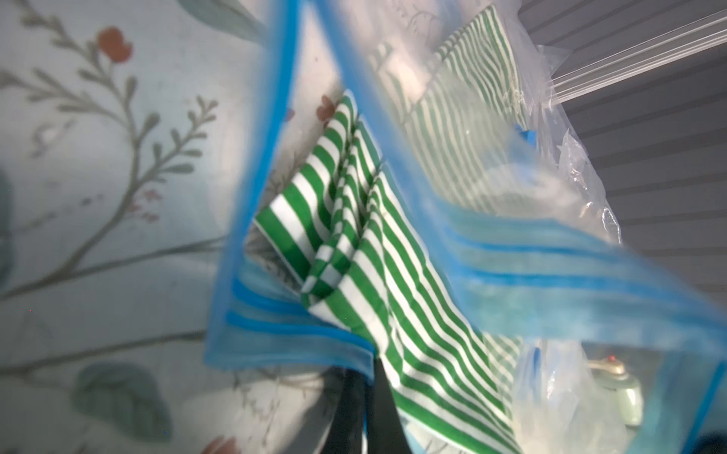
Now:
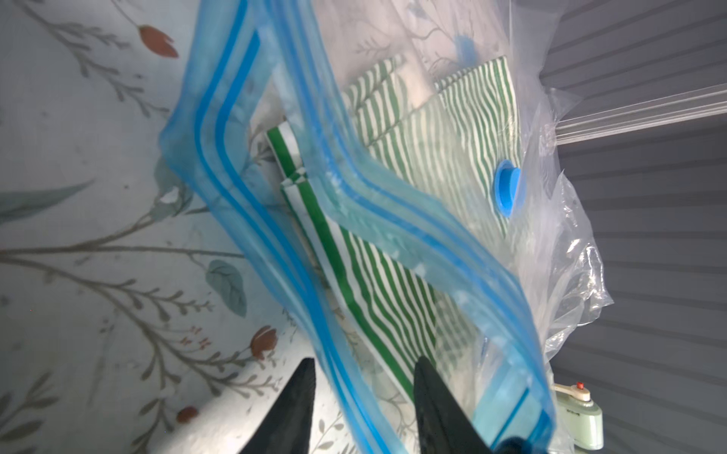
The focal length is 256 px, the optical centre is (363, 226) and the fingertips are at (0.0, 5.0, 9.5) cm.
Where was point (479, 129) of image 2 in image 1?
[486, 97]
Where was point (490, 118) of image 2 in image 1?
[494, 82]
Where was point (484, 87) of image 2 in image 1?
[480, 47]
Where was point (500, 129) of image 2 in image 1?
[505, 92]
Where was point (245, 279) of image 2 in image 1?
[161, 377]
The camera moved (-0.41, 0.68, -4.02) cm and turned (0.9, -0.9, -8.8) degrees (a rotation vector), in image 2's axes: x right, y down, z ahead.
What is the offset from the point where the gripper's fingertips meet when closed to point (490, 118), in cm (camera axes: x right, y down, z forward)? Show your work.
Same point in image 1: (494, 82)
Lens distortion: small, but non-square pixels can throw off triangulation
Depth ≈ 25.0 cm
Right of the camera ≈ 12.5 cm
Down from the camera ≈ -9.9 cm
Offset = (right, down, depth) - fingertips = (12.5, -9.9, 25.0) - (0.0, 5.0, 9.5) = (12.5, -14.9, 15.5) cm
Is that point where the fingertips would close? no
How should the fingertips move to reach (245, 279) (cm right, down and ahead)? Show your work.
Same point in image 1: (161, 377)
Lens distortion: small
Without the rotation = (161, 377) rotated by (-0.9, 0.9, 8.8) degrees = (145, 348)
Disparity in x = 145 - 245 = -100 px
Pixels from centre = 145 - 363 = -218 px
Depth = (focal length × move right - pixels from centre × move ahead) / disparity = (256 × (-0.41) - (-218) × (-4.02)) / (-100) = (-104.96 - 876.36) / (-100) = -981.32 / (-100) = 9.8 cm
Right of the camera = (x - centre x) × depth / focal length = (245 - 363) × 9.8 / 256 = -4.5 cm
Down from the camera = (y - centre y) × depth / focal length = (279 - 226) × 9.8 / 256 = 2.0 cm
Offset = (right, down, depth) - fingertips = (-4.5, 2.0, 9.8) - (0.0, 5.0, 9.5) = (-4.5, -3.0, 0.3) cm
Is that point where the fingertips would close? no
